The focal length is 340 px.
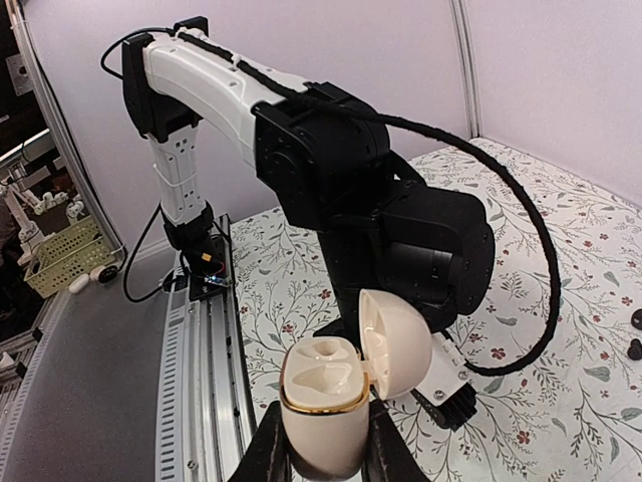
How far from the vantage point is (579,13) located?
16.23 inches

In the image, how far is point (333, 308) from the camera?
0.47 metres

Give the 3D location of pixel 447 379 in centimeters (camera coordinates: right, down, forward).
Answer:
(9.0, 10.1, 22.0)

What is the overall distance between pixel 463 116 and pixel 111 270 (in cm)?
102.3

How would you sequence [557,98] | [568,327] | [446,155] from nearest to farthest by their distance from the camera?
[568,327] < [557,98] < [446,155]

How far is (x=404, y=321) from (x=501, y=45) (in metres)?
0.86

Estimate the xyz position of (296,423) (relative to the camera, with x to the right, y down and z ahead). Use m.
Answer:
(-0.006, 0.041, 0.069)

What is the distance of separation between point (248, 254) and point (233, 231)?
5.04 inches

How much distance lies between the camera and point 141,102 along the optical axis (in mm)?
307

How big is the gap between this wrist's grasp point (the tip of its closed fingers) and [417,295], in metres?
0.11

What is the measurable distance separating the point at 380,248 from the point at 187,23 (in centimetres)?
29.9

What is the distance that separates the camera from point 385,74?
774mm

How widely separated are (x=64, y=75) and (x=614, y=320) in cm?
106.4

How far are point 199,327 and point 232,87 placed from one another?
1.278 feet

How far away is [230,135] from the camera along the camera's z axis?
0.24 m

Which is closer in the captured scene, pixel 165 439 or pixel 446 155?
pixel 165 439

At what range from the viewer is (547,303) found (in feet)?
1.18

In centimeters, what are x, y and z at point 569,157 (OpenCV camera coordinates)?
(54.1, -17.8, 59.9)

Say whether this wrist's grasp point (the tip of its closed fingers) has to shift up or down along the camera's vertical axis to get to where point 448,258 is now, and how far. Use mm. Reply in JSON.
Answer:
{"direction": "up", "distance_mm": 42}

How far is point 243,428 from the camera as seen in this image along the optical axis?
1.099 ft

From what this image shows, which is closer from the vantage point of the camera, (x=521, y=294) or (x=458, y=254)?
(x=458, y=254)

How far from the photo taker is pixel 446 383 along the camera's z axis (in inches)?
8.62

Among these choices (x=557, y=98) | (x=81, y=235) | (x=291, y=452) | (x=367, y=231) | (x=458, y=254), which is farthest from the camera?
(x=81, y=235)

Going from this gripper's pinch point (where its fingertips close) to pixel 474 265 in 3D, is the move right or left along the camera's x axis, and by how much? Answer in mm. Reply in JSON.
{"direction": "right", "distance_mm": 86}

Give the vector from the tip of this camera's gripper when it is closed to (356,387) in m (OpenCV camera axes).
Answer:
(0.006, -0.019, -0.021)

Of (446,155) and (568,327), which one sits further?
(446,155)

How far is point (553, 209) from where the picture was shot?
1.661 feet
